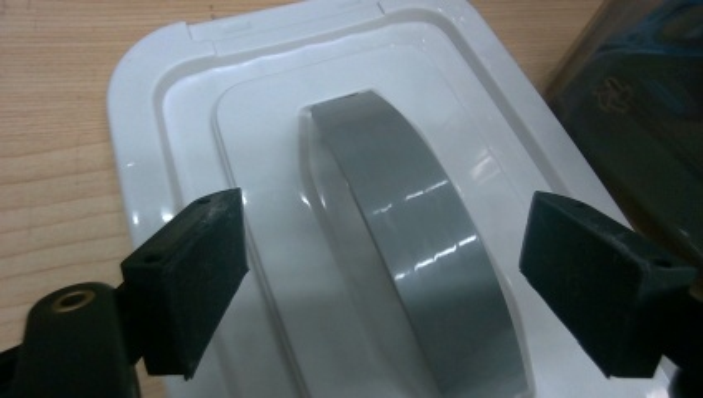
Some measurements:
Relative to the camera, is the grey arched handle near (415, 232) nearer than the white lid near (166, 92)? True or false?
true

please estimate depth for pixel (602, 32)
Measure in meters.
0.144 m

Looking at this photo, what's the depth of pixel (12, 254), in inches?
4.9 in

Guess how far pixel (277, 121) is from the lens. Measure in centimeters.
15.2 cm

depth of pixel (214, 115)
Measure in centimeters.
15.1 cm

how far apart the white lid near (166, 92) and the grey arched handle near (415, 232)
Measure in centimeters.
12.4 cm

